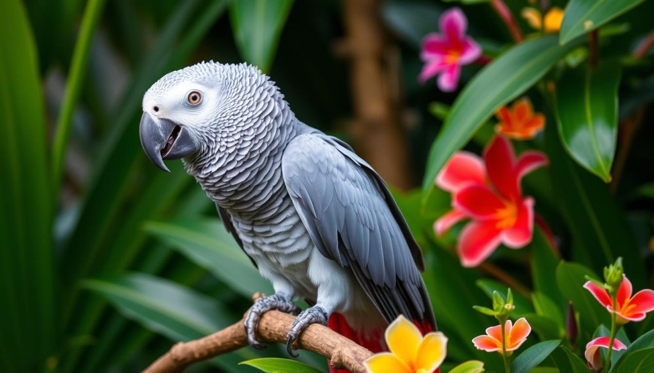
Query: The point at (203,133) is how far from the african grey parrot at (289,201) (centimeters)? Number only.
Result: 8.3
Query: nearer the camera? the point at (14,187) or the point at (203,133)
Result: point at (203,133)
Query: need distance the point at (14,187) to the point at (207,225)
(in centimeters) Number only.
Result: 20.4
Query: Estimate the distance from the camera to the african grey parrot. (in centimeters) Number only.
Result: 73.2
